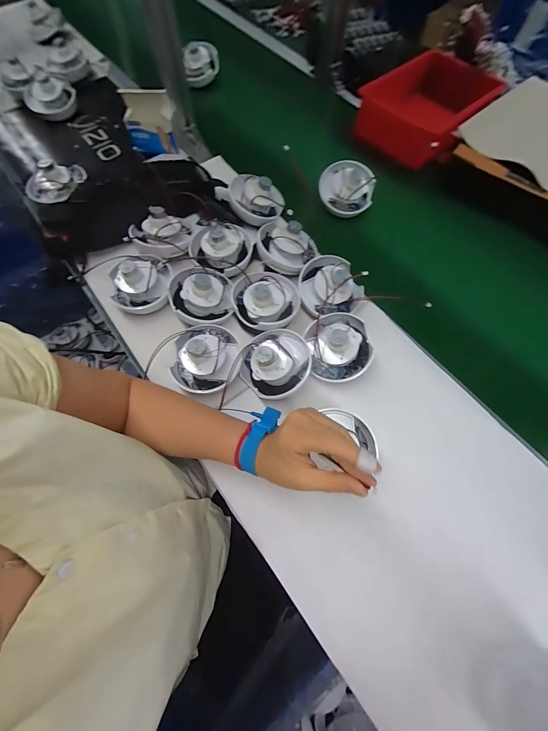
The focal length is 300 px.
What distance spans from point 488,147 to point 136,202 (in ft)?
2.27

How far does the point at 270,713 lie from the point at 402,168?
3.284 feet

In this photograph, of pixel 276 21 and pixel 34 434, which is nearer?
pixel 34 434

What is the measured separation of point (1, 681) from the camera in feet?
0.51

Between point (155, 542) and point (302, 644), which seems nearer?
point (155, 542)

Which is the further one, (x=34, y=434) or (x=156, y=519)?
(x=156, y=519)

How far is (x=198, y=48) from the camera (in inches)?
25.97

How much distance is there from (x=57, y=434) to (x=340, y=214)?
22.96 inches

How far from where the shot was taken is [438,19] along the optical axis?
1513mm

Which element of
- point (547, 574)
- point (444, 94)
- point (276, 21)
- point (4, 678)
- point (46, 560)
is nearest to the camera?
point (4, 678)

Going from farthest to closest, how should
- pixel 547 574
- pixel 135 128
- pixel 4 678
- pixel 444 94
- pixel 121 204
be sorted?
pixel 444 94, pixel 135 128, pixel 121 204, pixel 547 574, pixel 4 678

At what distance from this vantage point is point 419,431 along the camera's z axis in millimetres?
551

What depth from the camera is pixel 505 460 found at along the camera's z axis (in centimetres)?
48.7

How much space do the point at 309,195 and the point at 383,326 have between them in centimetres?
31.2

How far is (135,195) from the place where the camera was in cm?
51.1

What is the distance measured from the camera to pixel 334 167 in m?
0.57

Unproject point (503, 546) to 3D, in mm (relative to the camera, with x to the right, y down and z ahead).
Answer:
(351, 276, 452)

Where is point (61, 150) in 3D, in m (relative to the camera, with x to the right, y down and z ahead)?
(-0.455, -0.460, 0.633)

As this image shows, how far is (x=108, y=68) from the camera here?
0.72 metres

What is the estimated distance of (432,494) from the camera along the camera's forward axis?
20.68 inches

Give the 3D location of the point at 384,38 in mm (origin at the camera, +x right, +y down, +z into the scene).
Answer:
(288, -855, 773)

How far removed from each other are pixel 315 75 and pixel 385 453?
3.225 ft

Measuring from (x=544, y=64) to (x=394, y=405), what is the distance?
1.83 meters
